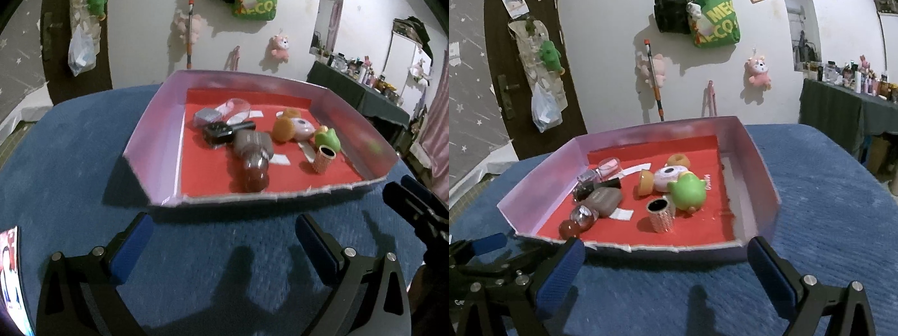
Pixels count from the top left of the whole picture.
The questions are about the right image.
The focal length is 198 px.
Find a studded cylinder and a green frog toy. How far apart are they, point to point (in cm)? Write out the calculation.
Studded cylinder: pixel (661, 214), depth ≈ 19.8 cm
Green frog toy: pixel (687, 195), depth ≈ 21.4 cm
Offset in the image plane ≈ 3.3 cm
Depth offset = 21.4 − 19.8 = 1.6 cm
Distance = √(offset in the image plane² + depth offset²) = √(3.3² + 1.6²) = 3.7 cm
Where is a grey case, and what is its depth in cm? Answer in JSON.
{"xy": [603, 202], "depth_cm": 24.8}
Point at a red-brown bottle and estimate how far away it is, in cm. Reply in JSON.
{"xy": [571, 227], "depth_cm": 20.6}
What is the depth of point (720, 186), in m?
0.257
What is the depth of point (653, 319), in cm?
13.2
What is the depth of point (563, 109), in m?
1.263
